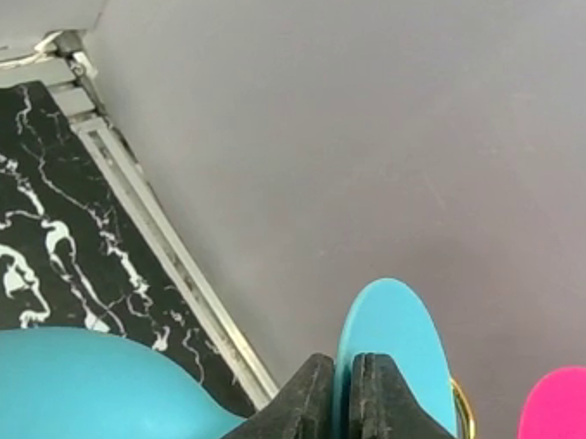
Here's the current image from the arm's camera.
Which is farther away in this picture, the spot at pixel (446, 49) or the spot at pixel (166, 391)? spot at pixel (446, 49)
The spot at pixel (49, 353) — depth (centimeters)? 19.9
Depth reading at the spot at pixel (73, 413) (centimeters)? 18.3
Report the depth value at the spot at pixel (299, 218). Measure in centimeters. 49.3
